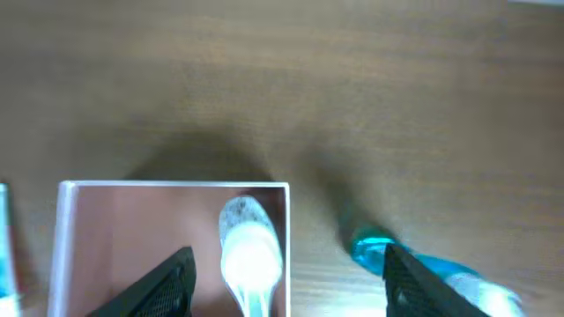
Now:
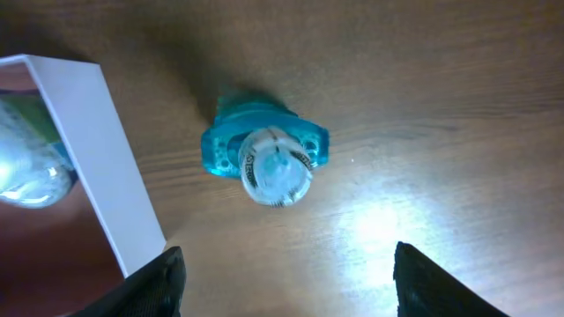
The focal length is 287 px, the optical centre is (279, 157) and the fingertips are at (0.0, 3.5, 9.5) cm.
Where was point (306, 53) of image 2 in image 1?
[425, 208]
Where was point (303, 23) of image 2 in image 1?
[426, 186]
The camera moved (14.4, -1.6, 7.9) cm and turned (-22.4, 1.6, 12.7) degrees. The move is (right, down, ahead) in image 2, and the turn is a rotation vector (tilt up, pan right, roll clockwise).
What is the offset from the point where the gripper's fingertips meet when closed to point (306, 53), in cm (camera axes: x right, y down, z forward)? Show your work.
Same point in image 1: (425, 208)
Lens distortion: small
With the camera's turn undone = (425, 208) rotated by (22.4, -1.6, -12.7) degrees = (414, 62)
Parallax in x = 414 - 306 = 108 px
Pixels from centre = 414 - 279 = 135 px
Depth = (focal length * move right - pixels from centre * move ahead) / parallax = (287 * 14.4 - 135 * 7.9) / 108 = (4132.8 - 1066.5) / 108 = 3066.3 / 108 = 28.4 cm
Right of the camera = (x - centre x) * depth / focal length = (306 - 279) * 28.4 / 287 = 2.7 cm
Down from the camera = (y - centre y) * depth / focal length = (53 - 157) * 28.4 / 287 = -10.3 cm
From the fingertips = (right, down, depth) - fingertips = (2.7, -10.3, 28.4) - (0.0, 3.5, 9.5) = (2.7, -13.8, 18.9) cm
Between the fingers? no
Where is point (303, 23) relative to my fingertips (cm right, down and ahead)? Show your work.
Same point in image 1: (426, 186)
Lens distortion: small
With the camera's turn undone = (426, 186) rotated by (22.4, -1.6, -12.7) degrees = (415, 38)
Parallax in x = 415 - 303 = 112 px
Pixels from centre = 415 - 279 = 136 px
Depth = (focal length * move right - pixels from centre * move ahead) / parallax = (287 * 14.4 - 136 * 7.9) / 112 = (4132.8 - 1074.4) / 112 = 3058.4 / 112 = 27.3 cm
Right of the camera ~ 2.3 cm
Down from the camera ~ -12.9 cm
From the fingertips = (right, down, depth) - fingertips = (2.3, -12.9, 27.3) - (0.0, 3.5, 9.5) = (2.3, -16.4, 17.8) cm
Between the fingers? no
